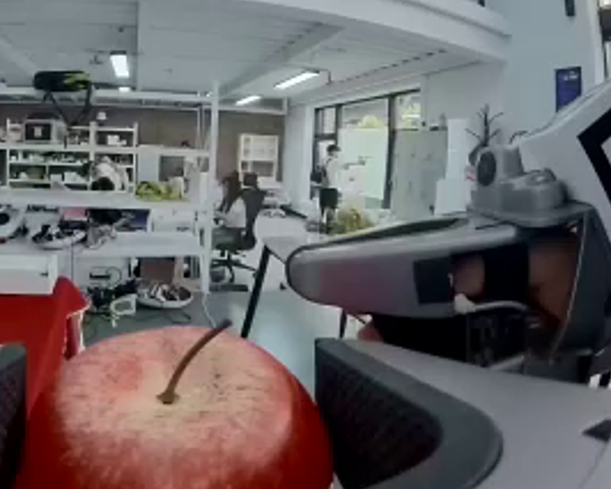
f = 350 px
**Question:** Can you measure the spot at (182, 40) to the spot at (368, 157)? I need it in feet.
**Answer:** about 12.7 ft

**Question:** From this vantage point, how far off is the spot at (315, 132)? I need it in feet.
**Answer:** about 22.9 ft

**Question:** Please determine whether the spot at (435, 164) is closer to the camera than the spot at (334, 35). Reply YES or NO.
**Answer:** NO

**Question:** Distance of the spot at (272, 143) from the lens? I need it in feet.
**Answer:** about 22.2 ft

**Question:** how much behind the spot at (21, 53) is the spot at (368, 157)
I need it in feet.
**Answer:** about 9.9 ft

**Question:** Tell me how far into the scene the spot at (182, 40) sits, measured from the camera. I need it in feet.
**Answer:** about 11.9 ft

